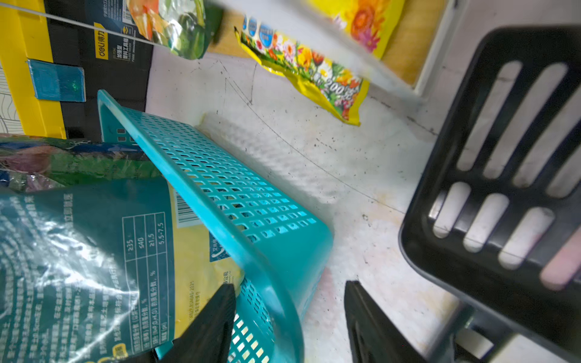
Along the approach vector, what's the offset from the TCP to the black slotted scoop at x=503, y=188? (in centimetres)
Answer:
About 3.1 cm.
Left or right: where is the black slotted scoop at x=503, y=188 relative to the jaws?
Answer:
Right, that's it.
